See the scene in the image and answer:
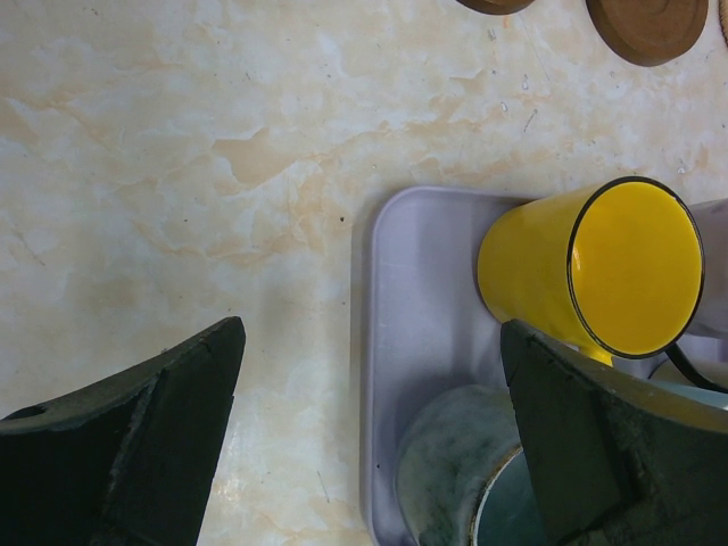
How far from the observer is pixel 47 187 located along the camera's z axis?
20.7cm

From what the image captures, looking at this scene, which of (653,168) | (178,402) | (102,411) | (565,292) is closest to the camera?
(102,411)

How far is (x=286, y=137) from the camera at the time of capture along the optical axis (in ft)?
0.801

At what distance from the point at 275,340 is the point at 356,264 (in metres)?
0.062

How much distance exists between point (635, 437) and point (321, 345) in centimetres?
19.2

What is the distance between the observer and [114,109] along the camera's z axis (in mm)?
216

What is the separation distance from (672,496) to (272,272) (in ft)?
0.672

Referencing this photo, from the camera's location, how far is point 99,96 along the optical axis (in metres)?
0.214

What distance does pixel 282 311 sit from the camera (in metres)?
0.243

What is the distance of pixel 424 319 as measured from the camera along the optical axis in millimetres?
268

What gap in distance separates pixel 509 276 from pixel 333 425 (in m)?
0.129

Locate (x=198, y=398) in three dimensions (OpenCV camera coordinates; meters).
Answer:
(-0.044, 0.032, 0.113)

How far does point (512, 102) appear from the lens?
0.293m

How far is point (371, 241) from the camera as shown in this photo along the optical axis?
0.250 m

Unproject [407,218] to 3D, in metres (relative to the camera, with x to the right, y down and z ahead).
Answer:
(0.022, -0.032, 0.263)

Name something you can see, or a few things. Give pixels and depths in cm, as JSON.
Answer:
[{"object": "yellow cup", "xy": [603, 269], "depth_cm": 27.5}, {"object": "grey-green cup", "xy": [454, 478], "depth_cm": 19.2}]

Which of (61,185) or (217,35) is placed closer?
(61,185)

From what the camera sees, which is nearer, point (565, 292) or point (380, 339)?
point (565, 292)
